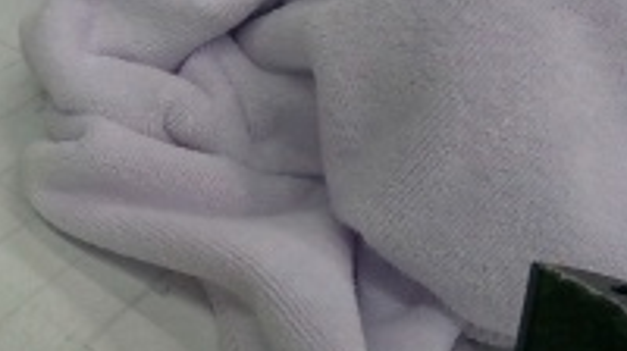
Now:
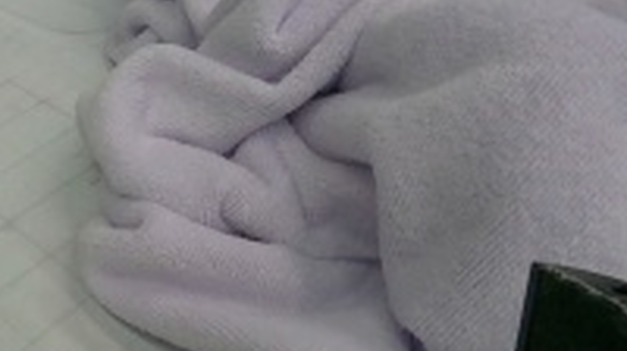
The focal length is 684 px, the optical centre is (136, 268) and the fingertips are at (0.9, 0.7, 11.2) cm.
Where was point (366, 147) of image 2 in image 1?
[306, 46]
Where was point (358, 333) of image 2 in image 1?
[300, 230]
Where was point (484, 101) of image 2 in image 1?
out of view
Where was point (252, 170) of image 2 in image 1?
[195, 83]
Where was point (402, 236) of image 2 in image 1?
[342, 134]
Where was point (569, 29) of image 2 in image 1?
out of view
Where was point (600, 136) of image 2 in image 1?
[529, 19]
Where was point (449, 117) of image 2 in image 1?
[385, 7]
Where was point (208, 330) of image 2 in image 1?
[151, 233]
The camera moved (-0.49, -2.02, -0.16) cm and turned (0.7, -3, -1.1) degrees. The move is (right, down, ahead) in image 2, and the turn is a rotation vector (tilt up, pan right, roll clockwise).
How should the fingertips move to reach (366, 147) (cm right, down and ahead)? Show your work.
Match in image 1: (306, 46)
Lens distortion: small
Without the rotation = (306, 46) rotated by (-0.7, 3, 1.1) degrees = (348, 56)
Parallax in y = 56 − 147 = -91 px
Pixels from centre = 56 − 268 = -212 px
Depth = (focal length × move down − pixels from centre × move ahead) ÷ parallax = (684 × (-2.02) − (-212) × (-0.16)) ÷ (-91) = (-1381.68 − 33.92) ÷ (-91) = -1415.6 ÷ (-91) = 15.6 cm
Right of the camera = (x − centre x) × depth ÷ focal length = (366 − 136) × 15.6 ÷ 684 = 5.2 cm
Down from the camera = (y − centre y) × depth ÷ focal length = (147 − 268) × 15.6 ÷ 684 = -2.8 cm
From the fingertips = (right, down, depth) − fingertips = (5.2, -2.8, 15.6) − (0.9, 0.7, 11.2) = (4.3, -3.5, 4.4) cm
Is that point where the fingertips would close? no
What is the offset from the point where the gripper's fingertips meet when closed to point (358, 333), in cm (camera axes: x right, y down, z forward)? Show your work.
Match in image 1: (300, 230)
Lens distortion: small
Without the rotation = (300, 230) rotated by (-0.7, 3, 1.1) degrees = (339, 241)
Parallax in y = 241 − 333 = -92 px
Pixels from centre = 241 − 268 = -27 px
Depth = (focal length × move down − pixels from centre × move ahead) ÷ parallax = (684 × (-2.02) − (-27) × (-0.16)) ÷ (-92) = (-1381.68 − 4.32) ÷ (-92) = -1386 ÷ (-92) = 15.1 cm
Right of the camera = (x − centre x) × depth ÷ focal length = (358 − 136) × 15.1 ÷ 684 = 4.9 cm
Down from the camera = (y − centre y) × depth ÷ focal length = (333 − 268) × 15.1 ÷ 684 = 1.4 cm
From the fingertips = (right, down, depth) − fingertips = (4.9, 1.4, 15.1) − (0.9, 0.7, 11.2) = (4.0, 0.7, 3.9) cm
Is that point where the fingertips would close? no
